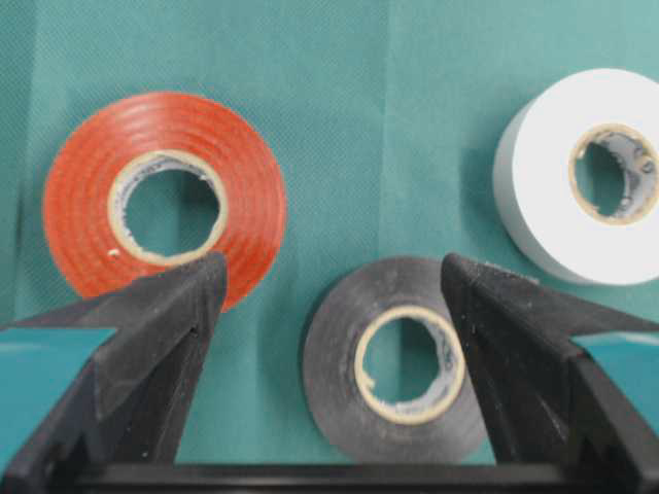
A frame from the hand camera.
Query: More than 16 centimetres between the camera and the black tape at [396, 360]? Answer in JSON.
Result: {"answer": true}
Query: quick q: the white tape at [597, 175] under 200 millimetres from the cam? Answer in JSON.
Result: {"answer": false}
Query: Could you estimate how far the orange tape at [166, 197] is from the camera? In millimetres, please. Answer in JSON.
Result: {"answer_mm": 224}
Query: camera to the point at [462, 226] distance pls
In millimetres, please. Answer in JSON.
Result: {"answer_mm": 239}
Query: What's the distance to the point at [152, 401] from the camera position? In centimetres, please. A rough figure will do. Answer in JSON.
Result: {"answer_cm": 13}
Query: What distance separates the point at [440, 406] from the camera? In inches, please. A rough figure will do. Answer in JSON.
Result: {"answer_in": 8}
